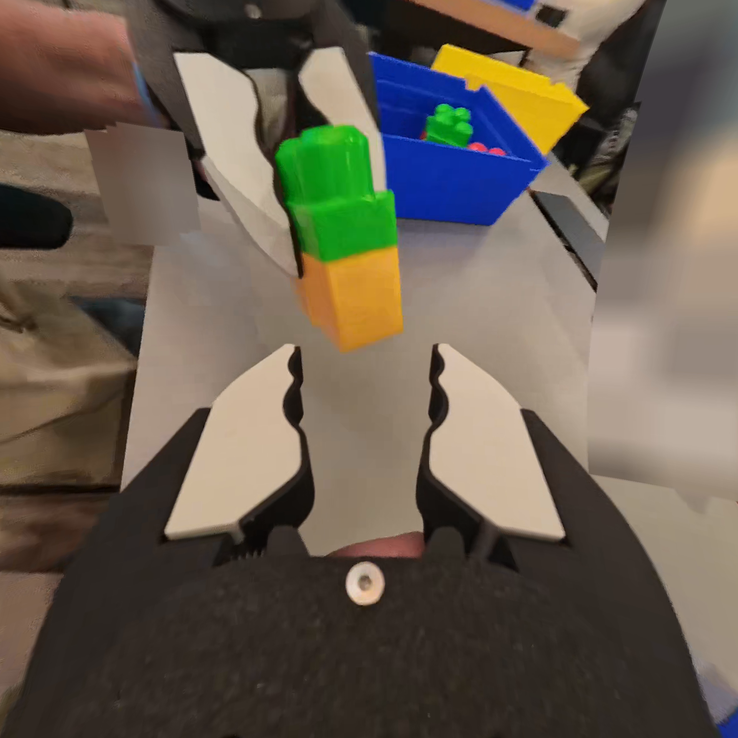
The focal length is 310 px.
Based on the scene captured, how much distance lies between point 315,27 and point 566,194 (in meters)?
0.679

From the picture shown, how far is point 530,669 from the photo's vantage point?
41 millimetres

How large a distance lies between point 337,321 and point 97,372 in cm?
27.5

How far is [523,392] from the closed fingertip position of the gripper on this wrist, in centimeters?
25.9

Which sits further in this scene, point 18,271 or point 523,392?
point 18,271

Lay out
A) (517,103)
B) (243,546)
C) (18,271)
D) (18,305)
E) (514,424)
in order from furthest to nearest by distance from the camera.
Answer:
(18,271) > (517,103) > (18,305) > (514,424) > (243,546)

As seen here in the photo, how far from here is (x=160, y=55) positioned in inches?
4.70

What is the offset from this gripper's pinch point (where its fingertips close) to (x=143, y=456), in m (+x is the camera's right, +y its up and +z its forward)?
(-0.154, -0.069, 0.068)

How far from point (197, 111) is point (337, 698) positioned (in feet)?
0.580

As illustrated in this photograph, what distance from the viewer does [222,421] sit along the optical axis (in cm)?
8.5

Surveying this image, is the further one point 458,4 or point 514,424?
point 458,4

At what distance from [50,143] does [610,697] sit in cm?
204.0

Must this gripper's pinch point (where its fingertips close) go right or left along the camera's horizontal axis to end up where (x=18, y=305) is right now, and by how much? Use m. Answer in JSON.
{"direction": "left", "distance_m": 0.335}

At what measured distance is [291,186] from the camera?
0.420ft

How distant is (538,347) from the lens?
0.379 meters

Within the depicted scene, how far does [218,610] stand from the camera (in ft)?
0.151

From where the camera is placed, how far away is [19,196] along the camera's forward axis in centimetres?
31.9

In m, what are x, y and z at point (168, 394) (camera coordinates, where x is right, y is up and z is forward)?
(-0.152, -0.019, 0.235)

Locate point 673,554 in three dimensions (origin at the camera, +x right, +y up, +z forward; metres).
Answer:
(0.285, -0.173, 0.289)

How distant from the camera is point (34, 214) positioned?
31.8 centimetres

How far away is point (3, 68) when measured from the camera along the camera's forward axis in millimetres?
206

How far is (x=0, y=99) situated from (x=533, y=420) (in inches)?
15.53

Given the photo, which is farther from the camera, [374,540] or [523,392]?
[523,392]

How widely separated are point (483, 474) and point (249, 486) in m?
0.053

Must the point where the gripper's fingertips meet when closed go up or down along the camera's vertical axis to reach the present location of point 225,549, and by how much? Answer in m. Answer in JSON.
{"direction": "down", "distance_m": 0.044}

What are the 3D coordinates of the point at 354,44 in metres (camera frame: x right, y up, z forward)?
(-0.007, 0.152, 0.145)

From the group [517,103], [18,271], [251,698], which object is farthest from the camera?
[18,271]
